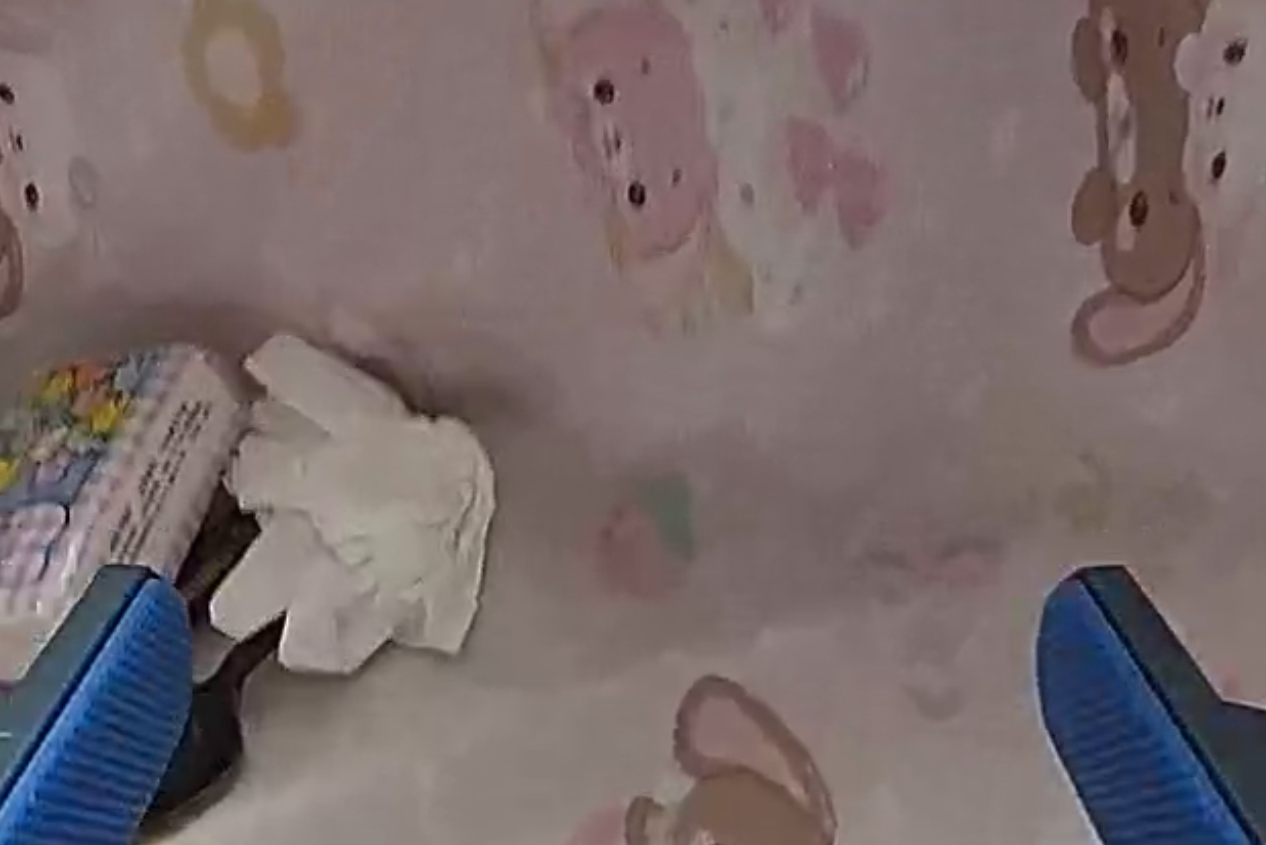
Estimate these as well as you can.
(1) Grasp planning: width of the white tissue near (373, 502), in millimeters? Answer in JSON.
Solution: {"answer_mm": 52}
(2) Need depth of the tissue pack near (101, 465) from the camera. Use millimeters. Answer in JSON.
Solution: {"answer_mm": 226}
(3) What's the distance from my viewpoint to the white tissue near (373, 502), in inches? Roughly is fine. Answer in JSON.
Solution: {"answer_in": 9}
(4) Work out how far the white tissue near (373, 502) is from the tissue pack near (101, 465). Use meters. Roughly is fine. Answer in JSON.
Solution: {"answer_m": 0.05}
